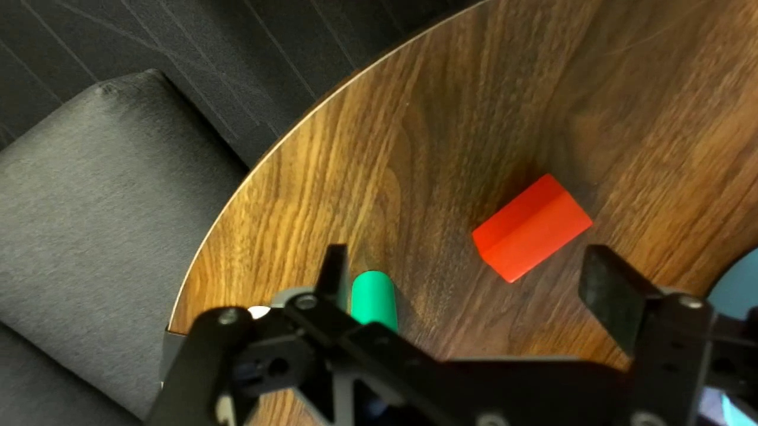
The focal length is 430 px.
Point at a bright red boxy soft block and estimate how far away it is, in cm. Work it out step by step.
Location: (540, 220)
Opposite edges: (486, 262), (571, 197)
Apparent size = √((571 − 486)² + (262 − 197)²) = 107 px
Real size ≈ 5.9 cm
Distance from the camera = focal length × real size / apparent size = 430 × 5.9 / 107 = 23.7 cm
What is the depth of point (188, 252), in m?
1.003
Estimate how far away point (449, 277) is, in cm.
29.4
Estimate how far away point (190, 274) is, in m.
0.283
